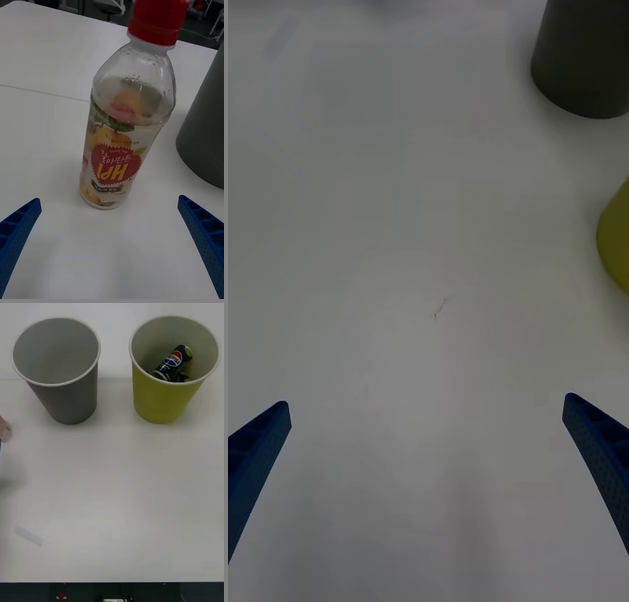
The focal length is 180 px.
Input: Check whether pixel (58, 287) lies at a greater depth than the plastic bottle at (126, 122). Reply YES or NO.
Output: YES
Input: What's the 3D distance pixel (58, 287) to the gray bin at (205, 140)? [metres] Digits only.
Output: 0.26
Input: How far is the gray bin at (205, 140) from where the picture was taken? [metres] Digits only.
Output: 0.27
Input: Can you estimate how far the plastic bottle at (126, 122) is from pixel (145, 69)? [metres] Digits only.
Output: 0.04
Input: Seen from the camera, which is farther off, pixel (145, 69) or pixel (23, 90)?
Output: pixel (23, 90)
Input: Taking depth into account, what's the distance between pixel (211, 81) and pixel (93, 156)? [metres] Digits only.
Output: 0.20
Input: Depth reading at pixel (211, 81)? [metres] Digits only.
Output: 0.25
